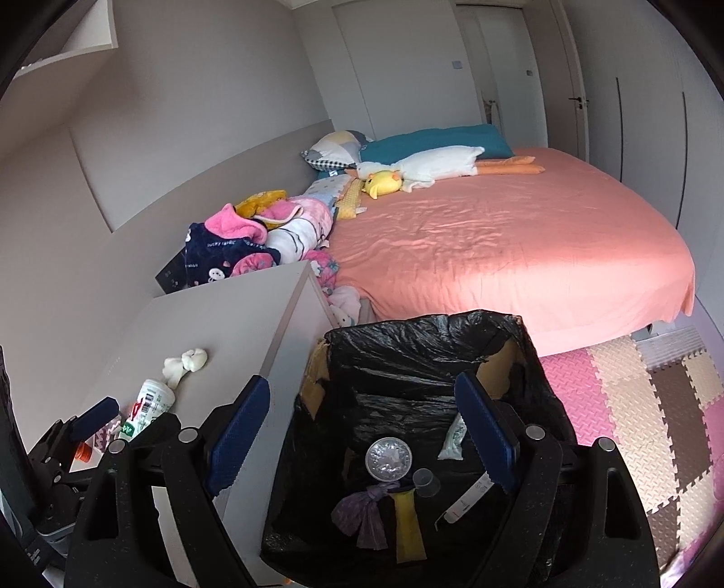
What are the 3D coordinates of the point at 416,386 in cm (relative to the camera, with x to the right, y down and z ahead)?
(9.7, 14.9, 48.3)

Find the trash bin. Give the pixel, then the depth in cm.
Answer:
(534, 385), 28.3 cm

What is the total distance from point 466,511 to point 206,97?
4.801 ft

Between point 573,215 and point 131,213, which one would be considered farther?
point 573,215

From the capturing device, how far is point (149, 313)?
52.8 cm

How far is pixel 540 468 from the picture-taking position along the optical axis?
0.05 meters

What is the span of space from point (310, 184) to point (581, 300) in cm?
169.3

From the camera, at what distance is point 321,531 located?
284 mm

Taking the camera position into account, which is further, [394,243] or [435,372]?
[394,243]

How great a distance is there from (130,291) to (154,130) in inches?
20.08

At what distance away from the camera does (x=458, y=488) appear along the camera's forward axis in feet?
1.19

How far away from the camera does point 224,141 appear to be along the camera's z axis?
0.90 metres

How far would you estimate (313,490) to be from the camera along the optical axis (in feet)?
1.04

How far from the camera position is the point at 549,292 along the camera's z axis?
2.424 ft

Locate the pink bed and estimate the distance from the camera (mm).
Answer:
(498, 234), 876 mm

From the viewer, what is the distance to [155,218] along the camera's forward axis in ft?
1.98

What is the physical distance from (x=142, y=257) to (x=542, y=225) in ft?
4.26

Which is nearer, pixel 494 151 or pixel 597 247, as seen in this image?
pixel 597 247

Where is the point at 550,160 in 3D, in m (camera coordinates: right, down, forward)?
(1.220, -0.932, 1.314)
